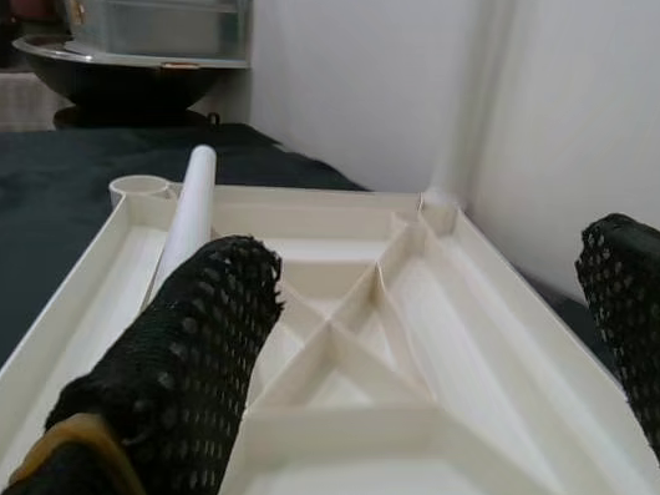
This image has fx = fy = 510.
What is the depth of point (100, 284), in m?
0.35
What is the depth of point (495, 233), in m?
0.56
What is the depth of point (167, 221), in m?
0.46
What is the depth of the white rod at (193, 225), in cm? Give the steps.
Physical size ~ 3.1 cm
Edges: (173, 219), (210, 230)
Size in pixels = sqrt((210 - 173)**2 + (230 - 219)**2) = 39 px
Depth = focal length * physical size / size in pixels = 510 * 3.1 / 39 = 40.5 cm
